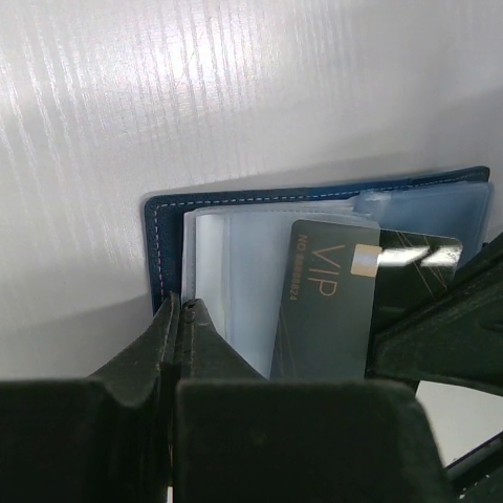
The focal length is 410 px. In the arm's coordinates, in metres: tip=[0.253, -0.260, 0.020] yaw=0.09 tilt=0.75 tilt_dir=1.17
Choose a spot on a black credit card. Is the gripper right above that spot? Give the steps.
Black credit card: pixel (355, 278)
Spot straight below the gripper: (182, 303)
Gap right in the image ≈ 0.051 m
Gap up in the image ≈ 0.012 m
Image right, in the arm's axes = (cos(yaw), sin(yaw)) = (cos(0.09), sin(0.09)) = (0.996, 0.090)
Image up, in the arm's axes = (-sin(yaw), cos(yaw)) = (-0.090, 0.996)
Move = gap right * image right + gap up * image up = 0.051 * (0.996, 0.090) + 0.012 * (-0.090, 0.996) = (0.050, 0.017) m
Target = tip + move = (0.253, -0.260) + (0.050, 0.017) = (0.303, -0.243) m
Distance to move = sqrt(0.050^2 + 0.017^2) = 0.053 m
Lined up (within 0.02 m)? 0.053 >= 0.02, so no
